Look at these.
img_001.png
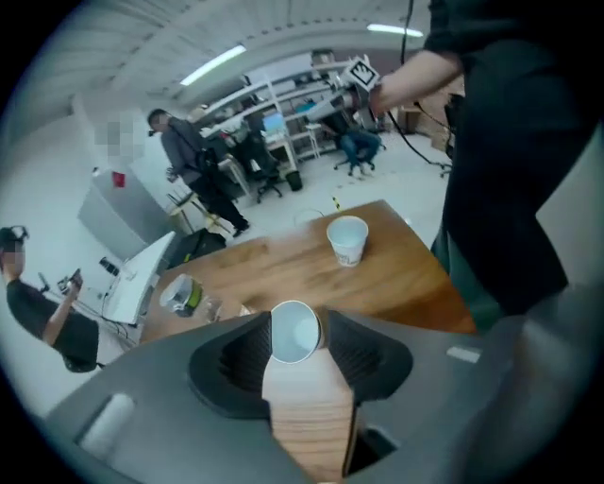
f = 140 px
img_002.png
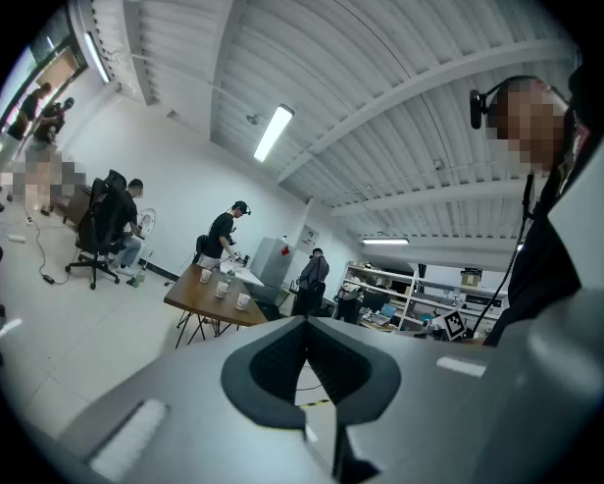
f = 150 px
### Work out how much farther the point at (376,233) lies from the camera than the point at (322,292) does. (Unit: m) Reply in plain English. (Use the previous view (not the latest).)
That's about 0.05m.

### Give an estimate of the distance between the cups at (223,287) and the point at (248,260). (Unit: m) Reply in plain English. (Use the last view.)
About 2.04m, straight-line.

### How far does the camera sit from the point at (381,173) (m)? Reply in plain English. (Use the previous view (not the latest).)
It's roughly 1.80m from the lens.

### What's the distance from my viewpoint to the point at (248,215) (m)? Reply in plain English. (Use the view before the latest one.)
It's roughly 2.10m from the lens.

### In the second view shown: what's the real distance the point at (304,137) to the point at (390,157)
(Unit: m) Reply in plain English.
Roughly 1.27m.

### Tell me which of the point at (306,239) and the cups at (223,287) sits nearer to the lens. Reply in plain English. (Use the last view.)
Closer: the cups at (223,287)

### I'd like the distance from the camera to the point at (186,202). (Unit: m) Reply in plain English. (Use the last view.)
I'd estimate 2.22m.

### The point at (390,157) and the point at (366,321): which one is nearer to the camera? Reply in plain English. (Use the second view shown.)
The point at (390,157) sits closer.

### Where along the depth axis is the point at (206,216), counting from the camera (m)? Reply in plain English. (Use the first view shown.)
Looks like 1.72m.

